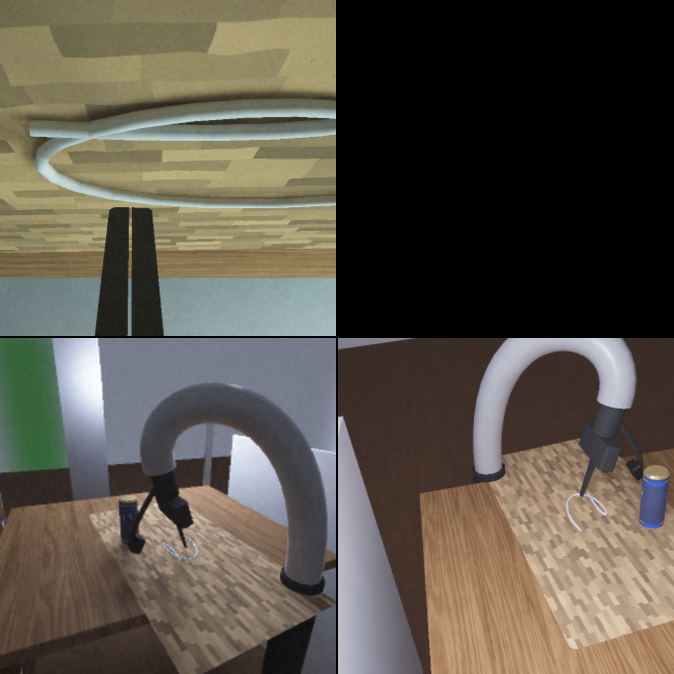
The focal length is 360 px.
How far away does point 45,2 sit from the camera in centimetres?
6.4

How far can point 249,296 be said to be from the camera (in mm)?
625

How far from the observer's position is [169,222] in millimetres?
220

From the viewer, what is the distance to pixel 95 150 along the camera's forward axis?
124 millimetres

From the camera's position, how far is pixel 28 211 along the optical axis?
19.0cm

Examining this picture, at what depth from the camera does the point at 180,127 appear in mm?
108

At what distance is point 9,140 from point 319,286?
64.9 cm

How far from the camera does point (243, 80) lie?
9.1 centimetres

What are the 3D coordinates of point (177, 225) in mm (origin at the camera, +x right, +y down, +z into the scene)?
(6, 35, 227)

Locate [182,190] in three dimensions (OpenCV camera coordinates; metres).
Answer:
(0.007, 0.010, 0.167)

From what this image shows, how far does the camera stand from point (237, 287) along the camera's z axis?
2.061 feet

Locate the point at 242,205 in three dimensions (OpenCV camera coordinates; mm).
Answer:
(35, 18, 177)

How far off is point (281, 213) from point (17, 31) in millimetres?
175

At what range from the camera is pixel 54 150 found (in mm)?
112
